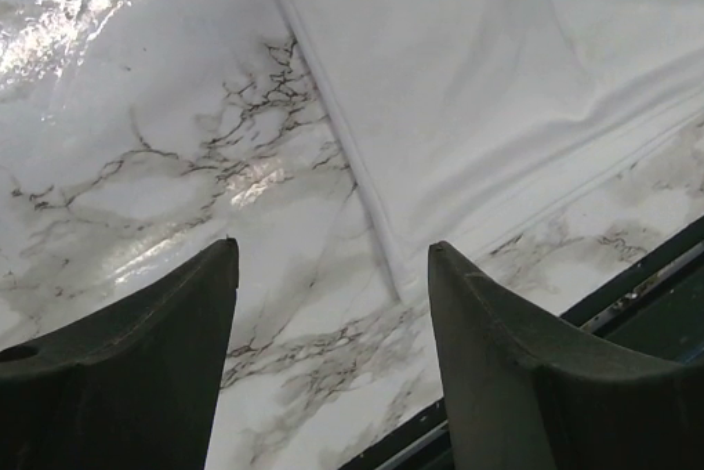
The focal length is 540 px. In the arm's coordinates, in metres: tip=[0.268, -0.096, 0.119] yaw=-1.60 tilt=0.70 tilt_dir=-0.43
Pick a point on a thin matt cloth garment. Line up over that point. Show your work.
Thin matt cloth garment: pixel (493, 80)
Where the gripper would land: (269, 173)
Error right in the image ≈ 0.112 m
Error up in the image ≈ 0.039 m
Image right, in the arm's axes = (cos(yaw), sin(yaw)) = (cos(-1.60), sin(-1.60)) = (-0.029, -1.000)
Image up, in the arm's axes = (-sin(yaw), cos(yaw)) = (1.000, -0.029)
Move = error right * image right + error up * image up = 0.112 * (-0.029, -1.000) + 0.039 * (1.000, -0.029) = (0.036, -0.113) m
Target = tip + move = (0.268, -0.096) + (0.036, -0.113) = (0.304, -0.209) m
Distance to move = sqrt(0.036^2 + (-0.113)^2) = 0.119 m
Lined up to begin with (within 0.02 m)? 0.119 >= 0.02, so no
